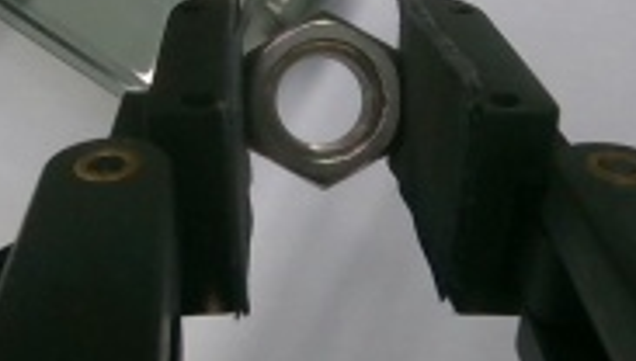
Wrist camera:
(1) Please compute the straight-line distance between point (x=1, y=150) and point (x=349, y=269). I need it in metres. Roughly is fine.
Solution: 0.09 metres.
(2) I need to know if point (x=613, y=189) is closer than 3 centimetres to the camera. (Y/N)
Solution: N.
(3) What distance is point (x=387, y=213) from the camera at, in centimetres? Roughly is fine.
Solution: 19 centimetres.
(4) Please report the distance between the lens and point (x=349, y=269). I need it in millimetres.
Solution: 187 millimetres.
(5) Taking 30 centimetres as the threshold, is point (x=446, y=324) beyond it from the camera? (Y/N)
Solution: N.
